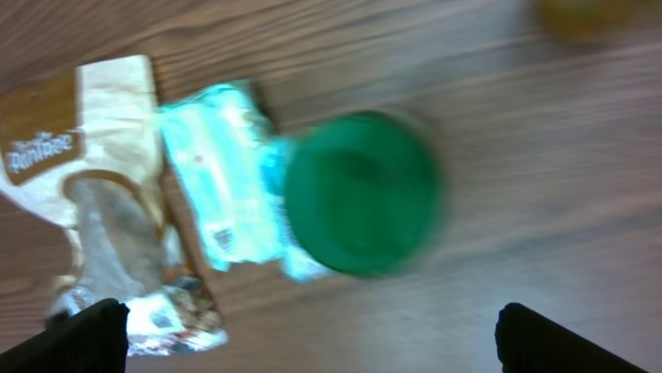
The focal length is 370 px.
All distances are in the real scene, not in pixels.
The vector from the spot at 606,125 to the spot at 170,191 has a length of 273 millimeters.
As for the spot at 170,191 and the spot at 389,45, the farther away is the spot at 170,191.
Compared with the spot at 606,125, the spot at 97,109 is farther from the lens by 43 millimeters.
